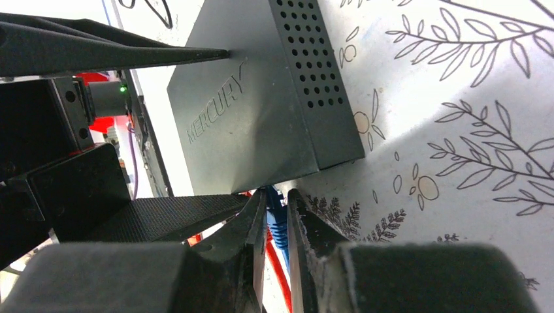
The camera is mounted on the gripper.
camera-to-spot at (415, 282) distance - 0.031 metres
farther target (the spot at (206, 55), the spot at (427, 132)) - The spot at (206, 55)
front-most of the spot at (408, 112), the spot at (5, 181) - The spot at (408, 112)
